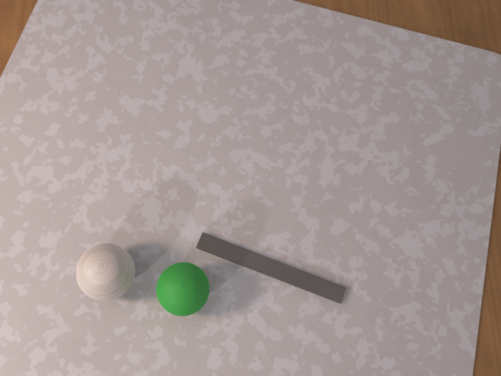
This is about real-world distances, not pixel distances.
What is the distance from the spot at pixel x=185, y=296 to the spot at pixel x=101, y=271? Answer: Approx. 2.5 inches.
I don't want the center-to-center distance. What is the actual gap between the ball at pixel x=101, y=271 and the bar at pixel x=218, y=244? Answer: Approx. 2.0 inches.
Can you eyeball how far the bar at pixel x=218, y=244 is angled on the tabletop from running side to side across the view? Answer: Approx. 21°.
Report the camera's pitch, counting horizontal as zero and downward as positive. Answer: Approx. 71°.
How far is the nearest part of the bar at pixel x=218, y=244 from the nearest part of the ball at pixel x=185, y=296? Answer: Approx. 0.8 inches.
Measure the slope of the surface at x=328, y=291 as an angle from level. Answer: Approx. 0°.
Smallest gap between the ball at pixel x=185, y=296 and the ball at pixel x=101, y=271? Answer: Approx. 0.7 inches.
